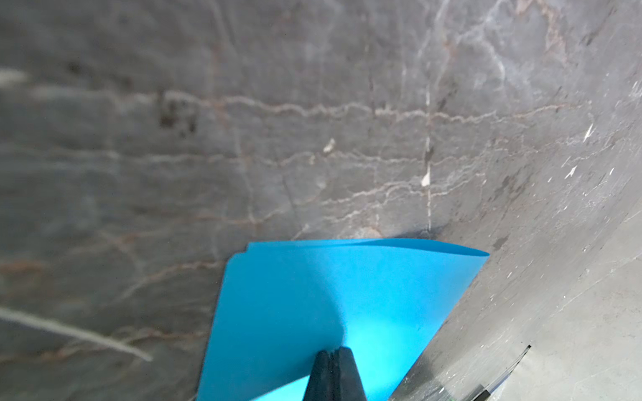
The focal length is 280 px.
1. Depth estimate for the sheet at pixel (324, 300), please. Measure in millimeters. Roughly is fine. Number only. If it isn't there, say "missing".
77
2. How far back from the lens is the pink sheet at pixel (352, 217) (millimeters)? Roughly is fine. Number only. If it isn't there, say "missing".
missing
